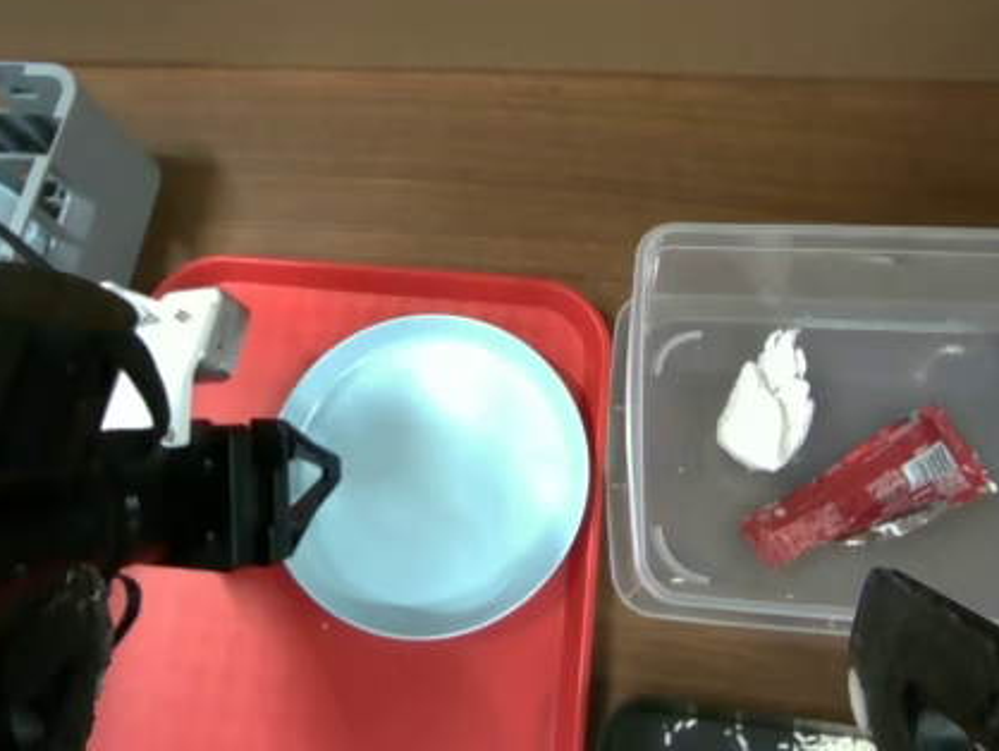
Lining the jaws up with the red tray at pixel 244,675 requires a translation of 5.1 inches left and 11.1 inches down.
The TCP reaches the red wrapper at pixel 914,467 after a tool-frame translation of 9.1 inches right, 6.9 inches down and 10.8 inches forward.
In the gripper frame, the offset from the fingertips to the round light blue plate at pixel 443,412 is 1.0 inches left, 6.9 inches down and 13.0 inches forward.
